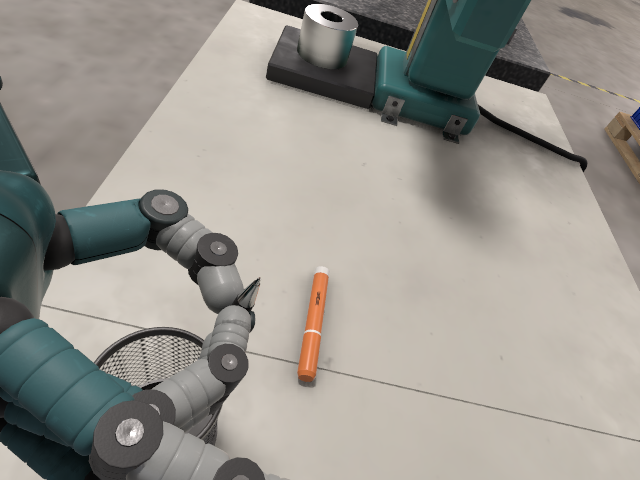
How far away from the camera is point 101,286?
0.391 meters

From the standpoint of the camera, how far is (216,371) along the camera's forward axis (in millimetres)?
159

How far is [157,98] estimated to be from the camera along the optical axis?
1.975 meters

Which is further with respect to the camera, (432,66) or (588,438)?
(432,66)

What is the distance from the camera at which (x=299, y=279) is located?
1.479 ft

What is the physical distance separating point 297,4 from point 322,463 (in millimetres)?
974

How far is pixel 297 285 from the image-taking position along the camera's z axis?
0.445m

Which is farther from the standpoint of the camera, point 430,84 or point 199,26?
point 199,26

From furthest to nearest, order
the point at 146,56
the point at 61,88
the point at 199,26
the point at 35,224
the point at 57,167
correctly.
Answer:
the point at 199,26
the point at 146,56
the point at 61,88
the point at 57,167
the point at 35,224

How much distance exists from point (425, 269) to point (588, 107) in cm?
340.9

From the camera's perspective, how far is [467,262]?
20.85 inches

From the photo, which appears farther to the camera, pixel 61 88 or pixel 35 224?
pixel 61 88

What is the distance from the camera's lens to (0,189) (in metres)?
0.142

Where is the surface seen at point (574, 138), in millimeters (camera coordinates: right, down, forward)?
(1670, -666, 2761)

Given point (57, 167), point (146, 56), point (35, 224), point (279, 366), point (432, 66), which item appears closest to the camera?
point (35, 224)

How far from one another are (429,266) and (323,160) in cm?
20.9

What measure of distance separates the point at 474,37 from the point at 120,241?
41.8 cm

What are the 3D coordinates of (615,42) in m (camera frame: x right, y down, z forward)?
(3.136, -2.096, 4.465)

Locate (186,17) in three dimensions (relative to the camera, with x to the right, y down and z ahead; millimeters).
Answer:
(-809, -1348, 2550)

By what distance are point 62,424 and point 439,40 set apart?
67.4 cm

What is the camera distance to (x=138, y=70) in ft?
6.831

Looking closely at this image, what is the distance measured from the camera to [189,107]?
596mm

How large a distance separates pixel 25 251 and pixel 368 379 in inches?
12.67
